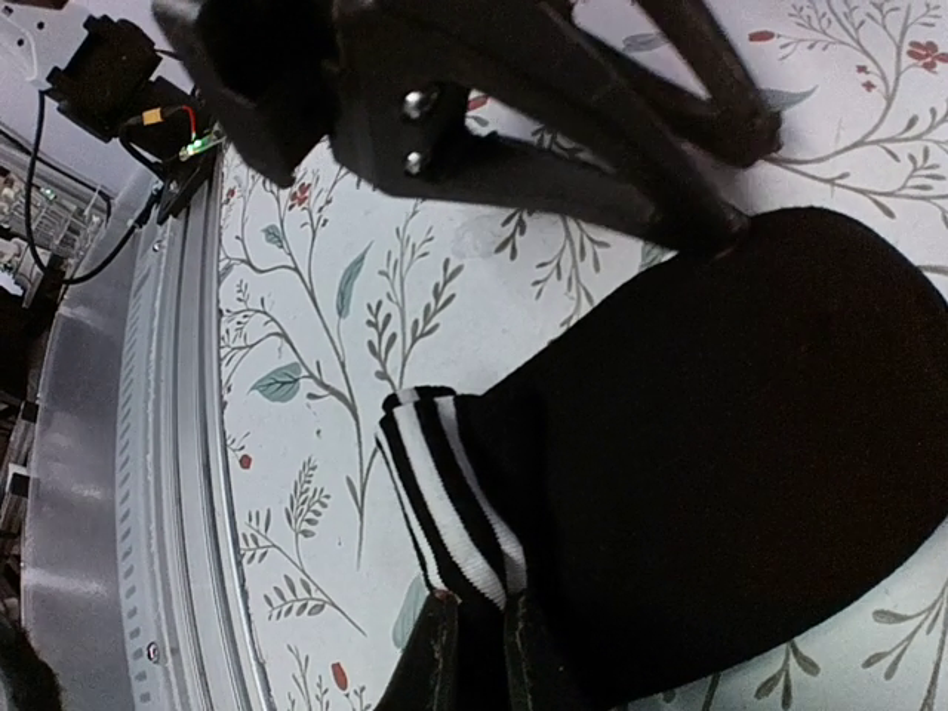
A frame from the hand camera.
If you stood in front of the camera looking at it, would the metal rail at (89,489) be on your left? no
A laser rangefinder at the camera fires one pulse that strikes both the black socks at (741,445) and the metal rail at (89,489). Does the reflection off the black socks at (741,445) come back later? no
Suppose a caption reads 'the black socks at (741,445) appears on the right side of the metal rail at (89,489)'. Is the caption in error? no
